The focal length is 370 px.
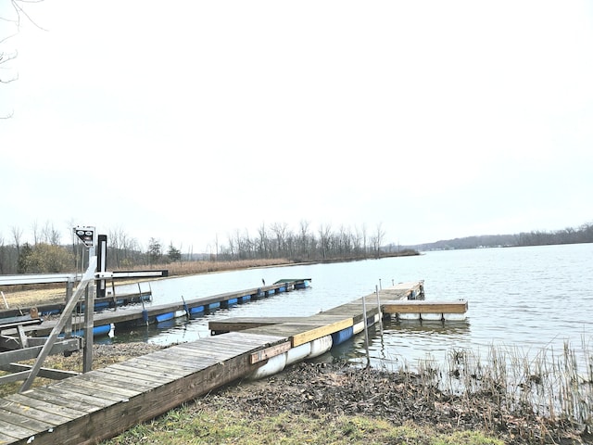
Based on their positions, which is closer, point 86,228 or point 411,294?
point 86,228

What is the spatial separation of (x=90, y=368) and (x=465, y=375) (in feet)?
18.4

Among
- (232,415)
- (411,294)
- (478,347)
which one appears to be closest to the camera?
(232,415)

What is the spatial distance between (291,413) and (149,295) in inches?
857

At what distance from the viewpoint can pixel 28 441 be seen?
2.98 metres

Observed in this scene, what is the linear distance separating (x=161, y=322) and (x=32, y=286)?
18.9m

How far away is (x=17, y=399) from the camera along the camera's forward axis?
3.96 metres

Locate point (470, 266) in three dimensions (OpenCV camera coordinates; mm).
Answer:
(20993, 5318, 45062)

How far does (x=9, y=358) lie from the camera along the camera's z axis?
4.67 meters

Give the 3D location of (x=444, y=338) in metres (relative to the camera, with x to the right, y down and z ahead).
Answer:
(4.17, 3.28, 10.52)

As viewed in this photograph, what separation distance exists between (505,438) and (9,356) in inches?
231

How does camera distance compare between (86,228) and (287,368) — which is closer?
(86,228)

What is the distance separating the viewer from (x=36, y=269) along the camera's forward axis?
3241 centimetres

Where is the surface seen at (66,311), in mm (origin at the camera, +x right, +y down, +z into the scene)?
(-2781, 1069, 4504)

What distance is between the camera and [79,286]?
4672 mm

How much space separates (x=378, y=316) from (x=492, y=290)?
39.4 ft

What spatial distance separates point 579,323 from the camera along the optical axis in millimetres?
11836

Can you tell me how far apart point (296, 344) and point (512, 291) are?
689 inches

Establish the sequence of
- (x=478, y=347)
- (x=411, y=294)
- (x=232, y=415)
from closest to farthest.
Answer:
(x=232, y=415) → (x=478, y=347) → (x=411, y=294)

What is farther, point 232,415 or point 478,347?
point 478,347

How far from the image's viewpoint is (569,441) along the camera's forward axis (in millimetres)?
4051

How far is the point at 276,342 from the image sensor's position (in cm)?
676

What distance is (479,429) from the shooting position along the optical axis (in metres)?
4.14
